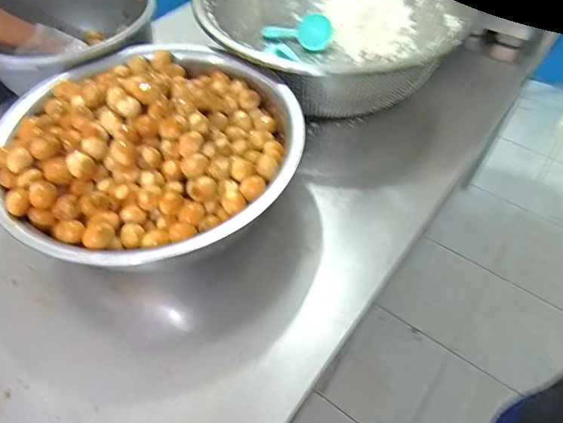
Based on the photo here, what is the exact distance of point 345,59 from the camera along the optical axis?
4.065 feet

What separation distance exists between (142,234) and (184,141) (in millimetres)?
178

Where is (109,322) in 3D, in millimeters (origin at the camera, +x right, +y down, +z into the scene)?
(-298, 192, 743)

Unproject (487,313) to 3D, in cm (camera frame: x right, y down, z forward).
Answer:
(75.9, 37.6, 158.5)

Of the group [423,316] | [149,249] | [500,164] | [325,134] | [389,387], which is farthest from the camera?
[500,164]

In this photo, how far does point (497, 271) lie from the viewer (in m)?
1.858

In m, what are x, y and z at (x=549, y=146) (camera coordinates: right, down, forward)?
(1.385, -0.333, 2.233)

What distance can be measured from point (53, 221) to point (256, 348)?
1.263ft

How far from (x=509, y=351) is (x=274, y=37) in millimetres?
1285

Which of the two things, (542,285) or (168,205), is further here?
(542,285)

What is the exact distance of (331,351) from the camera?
0.690 metres

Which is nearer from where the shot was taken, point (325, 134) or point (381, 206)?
point (381, 206)

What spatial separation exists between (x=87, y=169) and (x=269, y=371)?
1.447ft

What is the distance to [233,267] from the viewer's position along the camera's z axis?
769 mm

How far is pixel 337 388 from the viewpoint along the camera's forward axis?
1429 mm

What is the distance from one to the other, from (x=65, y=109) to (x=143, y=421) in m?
0.557

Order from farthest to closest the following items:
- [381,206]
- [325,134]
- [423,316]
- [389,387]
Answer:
[423,316] > [389,387] > [325,134] > [381,206]

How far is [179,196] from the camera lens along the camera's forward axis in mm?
721

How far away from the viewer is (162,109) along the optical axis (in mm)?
790

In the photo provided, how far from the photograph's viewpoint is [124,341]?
2.359ft

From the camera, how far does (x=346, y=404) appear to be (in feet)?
4.586

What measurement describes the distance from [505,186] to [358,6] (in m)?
1.098

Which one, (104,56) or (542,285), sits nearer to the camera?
(104,56)
